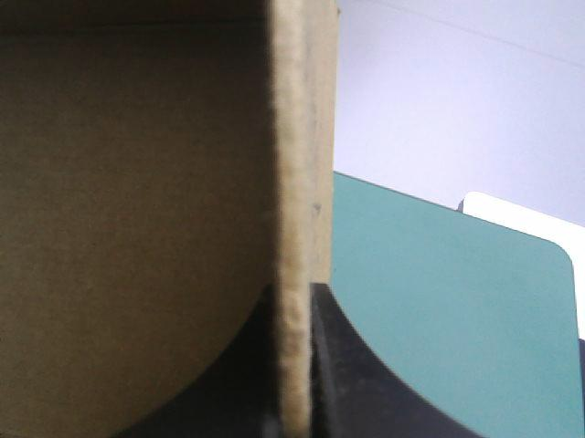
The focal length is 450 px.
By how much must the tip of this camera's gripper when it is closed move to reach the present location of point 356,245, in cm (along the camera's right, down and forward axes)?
(7.9, 2.7, 44.0)

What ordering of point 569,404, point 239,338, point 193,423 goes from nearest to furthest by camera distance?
point 193,423
point 239,338
point 569,404

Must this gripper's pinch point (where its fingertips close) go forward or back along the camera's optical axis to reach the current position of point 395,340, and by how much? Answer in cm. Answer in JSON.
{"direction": "forward", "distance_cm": 38.9}

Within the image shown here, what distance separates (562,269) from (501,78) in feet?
5.767

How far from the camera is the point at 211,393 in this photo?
0.070 meters

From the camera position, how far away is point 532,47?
227.9 centimetres

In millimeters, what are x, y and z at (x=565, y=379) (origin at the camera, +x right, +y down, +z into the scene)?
(315, 209, 524)

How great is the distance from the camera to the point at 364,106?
187.4cm

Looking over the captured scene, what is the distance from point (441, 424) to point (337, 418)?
14mm

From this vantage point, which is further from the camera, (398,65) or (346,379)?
(398,65)

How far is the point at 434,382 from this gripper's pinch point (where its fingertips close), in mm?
438

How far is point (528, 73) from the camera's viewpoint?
216.7 centimetres

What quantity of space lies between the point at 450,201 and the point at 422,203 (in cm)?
117.9

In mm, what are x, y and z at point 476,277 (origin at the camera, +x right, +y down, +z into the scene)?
(232, 101, 570)

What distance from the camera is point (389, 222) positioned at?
587 millimetres

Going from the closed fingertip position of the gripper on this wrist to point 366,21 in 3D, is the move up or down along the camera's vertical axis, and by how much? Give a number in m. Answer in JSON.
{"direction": "up", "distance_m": 0.871}

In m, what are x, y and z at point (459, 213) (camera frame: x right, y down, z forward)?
(0.227, 0.022, 0.613)

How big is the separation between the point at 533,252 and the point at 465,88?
1.605m

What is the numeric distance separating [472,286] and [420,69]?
1.674m

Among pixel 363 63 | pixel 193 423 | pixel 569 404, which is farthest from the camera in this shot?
pixel 363 63

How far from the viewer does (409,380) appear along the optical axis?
492 millimetres

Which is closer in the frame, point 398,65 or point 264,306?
point 264,306

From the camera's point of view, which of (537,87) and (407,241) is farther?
(537,87)

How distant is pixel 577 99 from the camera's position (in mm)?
2125

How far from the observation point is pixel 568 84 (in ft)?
7.124

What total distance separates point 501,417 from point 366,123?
4.741 feet

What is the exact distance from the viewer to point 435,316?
0.535 meters
